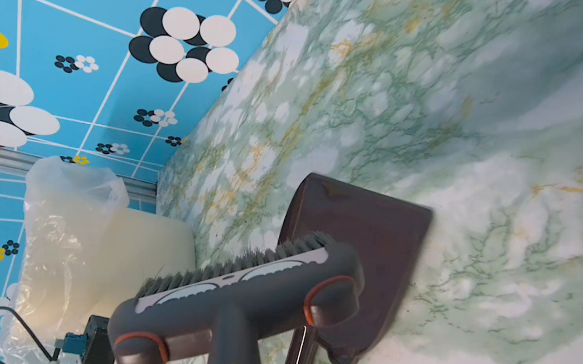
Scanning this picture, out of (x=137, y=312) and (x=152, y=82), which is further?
(x=152, y=82)

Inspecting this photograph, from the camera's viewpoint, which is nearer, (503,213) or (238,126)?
(503,213)

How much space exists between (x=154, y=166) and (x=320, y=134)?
0.570 m

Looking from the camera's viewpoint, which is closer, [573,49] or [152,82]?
[573,49]

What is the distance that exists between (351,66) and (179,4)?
0.272 meters

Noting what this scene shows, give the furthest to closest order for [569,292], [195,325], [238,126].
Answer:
[238,126]
[569,292]
[195,325]

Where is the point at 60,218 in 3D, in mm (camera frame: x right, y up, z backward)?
(-321, -48, -471)

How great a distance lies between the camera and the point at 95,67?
60.0 centimetres

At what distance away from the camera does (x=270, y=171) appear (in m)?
0.504

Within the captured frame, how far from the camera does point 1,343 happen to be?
0.478 m

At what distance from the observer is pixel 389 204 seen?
34.0cm

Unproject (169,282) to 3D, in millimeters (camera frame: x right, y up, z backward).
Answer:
(-65, -51, -190)

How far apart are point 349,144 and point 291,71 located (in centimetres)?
16.4

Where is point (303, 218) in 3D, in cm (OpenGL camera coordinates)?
(1.1, -3.9, -41.6)

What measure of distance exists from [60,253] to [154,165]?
17.03 inches

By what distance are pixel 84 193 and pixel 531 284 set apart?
0.526 meters

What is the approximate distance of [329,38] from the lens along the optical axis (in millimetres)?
463

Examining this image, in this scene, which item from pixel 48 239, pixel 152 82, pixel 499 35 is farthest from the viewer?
pixel 152 82

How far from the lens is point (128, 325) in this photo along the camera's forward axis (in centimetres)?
16.2

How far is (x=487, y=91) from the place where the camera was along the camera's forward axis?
1.000 ft

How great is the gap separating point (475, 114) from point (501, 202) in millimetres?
66

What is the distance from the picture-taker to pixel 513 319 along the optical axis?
0.842 ft

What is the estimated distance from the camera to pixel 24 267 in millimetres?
440
